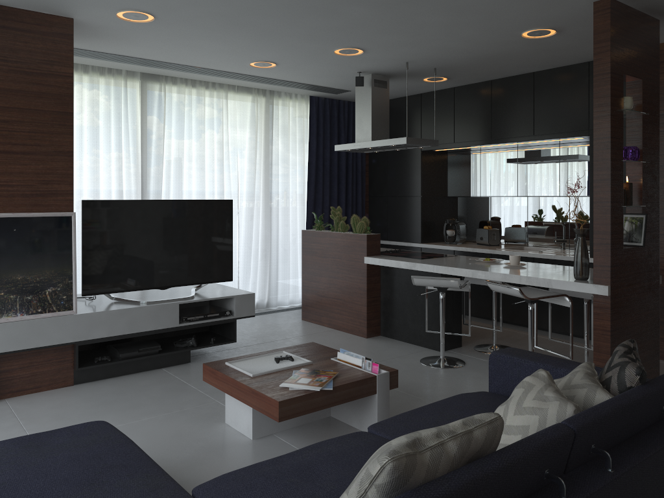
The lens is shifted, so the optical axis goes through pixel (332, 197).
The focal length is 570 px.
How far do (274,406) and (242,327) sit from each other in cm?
309

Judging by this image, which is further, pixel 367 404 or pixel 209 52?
pixel 209 52

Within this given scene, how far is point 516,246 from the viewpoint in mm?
6471

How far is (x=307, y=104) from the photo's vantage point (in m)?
7.02

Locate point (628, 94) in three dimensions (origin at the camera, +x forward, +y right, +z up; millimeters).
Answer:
(3908, 2024, 702)

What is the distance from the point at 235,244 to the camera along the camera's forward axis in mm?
6434

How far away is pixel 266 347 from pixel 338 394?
7.05 ft

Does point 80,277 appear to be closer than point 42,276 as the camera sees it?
No

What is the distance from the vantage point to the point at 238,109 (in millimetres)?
6483

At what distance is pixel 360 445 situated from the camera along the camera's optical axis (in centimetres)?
230

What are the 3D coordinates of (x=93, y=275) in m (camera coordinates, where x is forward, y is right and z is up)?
(4.21, -1.75, -0.57)

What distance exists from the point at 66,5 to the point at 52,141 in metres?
0.90

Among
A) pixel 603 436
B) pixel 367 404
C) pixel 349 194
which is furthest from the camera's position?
pixel 349 194

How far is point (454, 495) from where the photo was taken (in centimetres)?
139

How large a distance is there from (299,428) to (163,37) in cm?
304

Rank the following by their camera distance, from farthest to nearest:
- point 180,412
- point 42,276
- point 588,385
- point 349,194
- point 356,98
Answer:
point 349,194, point 356,98, point 42,276, point 180,412, point 588,385

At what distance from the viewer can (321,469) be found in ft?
6.83

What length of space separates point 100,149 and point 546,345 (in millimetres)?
4547

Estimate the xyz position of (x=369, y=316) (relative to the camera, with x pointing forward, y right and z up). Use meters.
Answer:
(5.33, 0.35, -1.11)

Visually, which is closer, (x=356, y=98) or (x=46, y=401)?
(x=46, y=401)

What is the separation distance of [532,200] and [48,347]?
16.3ft

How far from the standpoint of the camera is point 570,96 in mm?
5358

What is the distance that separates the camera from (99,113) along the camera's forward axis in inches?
219
